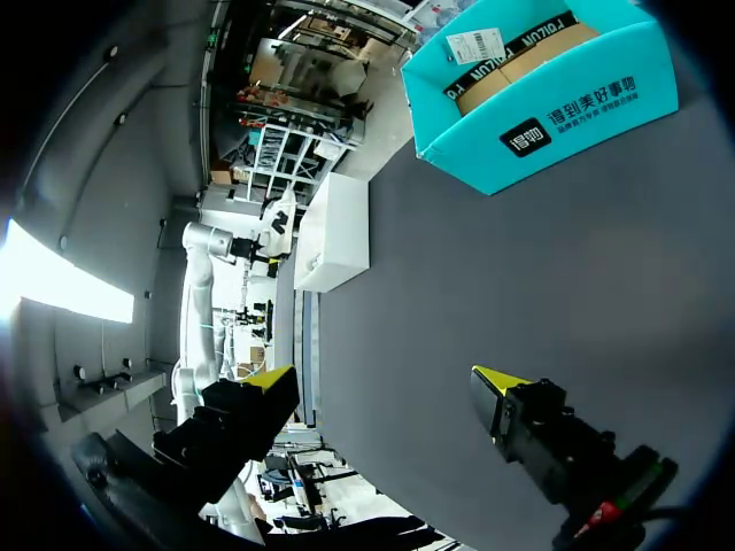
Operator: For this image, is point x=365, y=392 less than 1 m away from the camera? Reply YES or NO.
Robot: YES
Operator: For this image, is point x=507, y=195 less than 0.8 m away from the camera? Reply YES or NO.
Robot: YES
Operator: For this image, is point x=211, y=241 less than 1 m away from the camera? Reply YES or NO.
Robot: YES
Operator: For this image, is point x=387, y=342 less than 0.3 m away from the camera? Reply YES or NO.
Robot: NO
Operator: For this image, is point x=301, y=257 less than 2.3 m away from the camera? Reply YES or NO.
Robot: YES
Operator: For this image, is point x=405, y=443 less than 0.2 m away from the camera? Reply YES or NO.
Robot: NO
